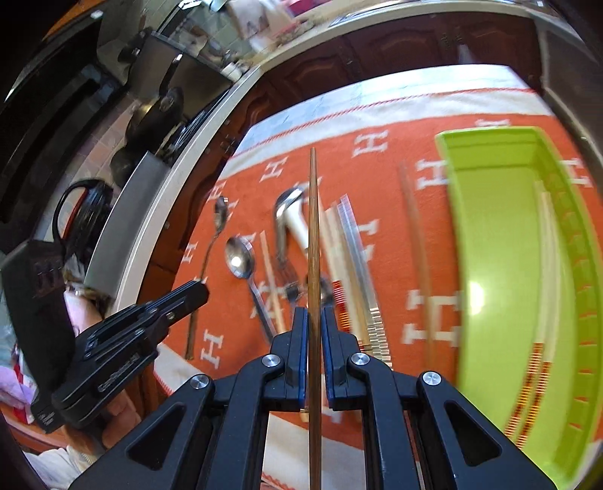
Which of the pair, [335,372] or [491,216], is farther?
[491,216]

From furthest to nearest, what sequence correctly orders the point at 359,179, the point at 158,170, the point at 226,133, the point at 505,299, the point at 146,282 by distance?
the point at 226,133 > the point at 158,170 > the point at 146,282 > the point at 359,179 > the point at 505,299

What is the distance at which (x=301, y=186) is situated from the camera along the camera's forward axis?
0.311 metres

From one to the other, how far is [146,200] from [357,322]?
0.548 metres

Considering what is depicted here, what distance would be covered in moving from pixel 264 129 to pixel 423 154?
0.421 meters

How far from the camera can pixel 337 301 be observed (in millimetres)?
208

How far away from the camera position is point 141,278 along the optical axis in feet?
1.285

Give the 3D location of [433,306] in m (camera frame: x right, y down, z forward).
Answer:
(0.097, 0.037, 0.164)

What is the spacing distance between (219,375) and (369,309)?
0.206 metres

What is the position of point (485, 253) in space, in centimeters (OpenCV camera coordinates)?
(14.5, -0.5, 15.3)

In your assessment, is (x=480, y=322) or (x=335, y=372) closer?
(x=335, y=372)

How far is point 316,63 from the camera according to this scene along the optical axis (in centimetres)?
62.7

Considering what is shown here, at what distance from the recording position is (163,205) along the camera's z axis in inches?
17.04

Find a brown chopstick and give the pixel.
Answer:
(313, 234)

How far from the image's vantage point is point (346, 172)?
27.7cm

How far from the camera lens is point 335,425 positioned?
0.528 feet

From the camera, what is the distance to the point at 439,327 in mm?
155

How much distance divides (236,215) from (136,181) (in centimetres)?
31.4
